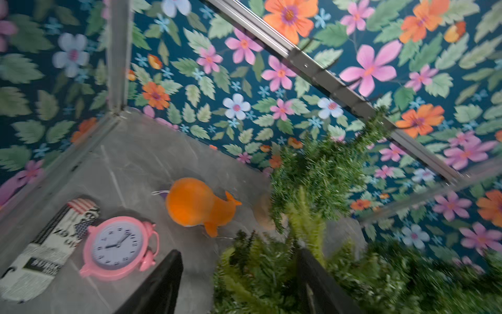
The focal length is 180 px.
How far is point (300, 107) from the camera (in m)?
0.551
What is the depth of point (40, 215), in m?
0.340
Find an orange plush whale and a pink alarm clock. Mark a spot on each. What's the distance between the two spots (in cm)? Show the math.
Orange plush whale: at (194, 206), depth ≈ 41.1 cm
Pink alarm clock: at (115, 249), depth ≈ 34.1 cm
Gap in the image plane ≈ 14.6 cm
Depth gap = 41.1 - 34.1 = 7.0 cm
Straight-line distance = √(gap in the image plane² + depth gap²) = √(14.6² + 7.0²) = 16.2 cm
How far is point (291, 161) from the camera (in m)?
0.475
